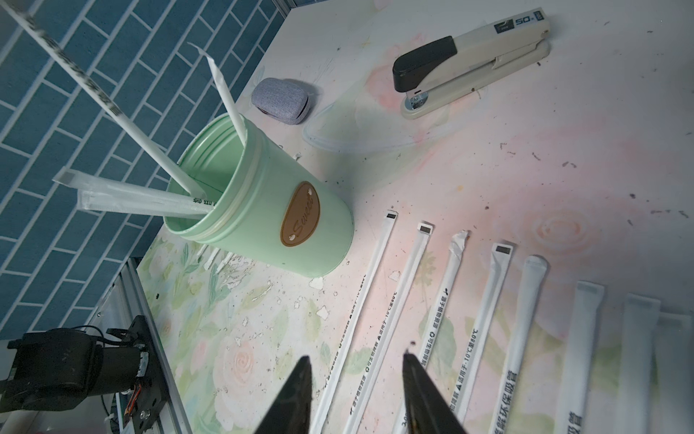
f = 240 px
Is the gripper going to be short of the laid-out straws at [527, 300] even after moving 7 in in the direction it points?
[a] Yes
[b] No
b
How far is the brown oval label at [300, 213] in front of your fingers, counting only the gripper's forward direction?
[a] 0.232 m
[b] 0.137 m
b
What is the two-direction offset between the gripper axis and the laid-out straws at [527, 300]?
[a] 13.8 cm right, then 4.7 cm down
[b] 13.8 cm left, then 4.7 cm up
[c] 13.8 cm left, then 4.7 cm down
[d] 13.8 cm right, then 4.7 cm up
a
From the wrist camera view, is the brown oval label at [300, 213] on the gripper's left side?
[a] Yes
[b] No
a
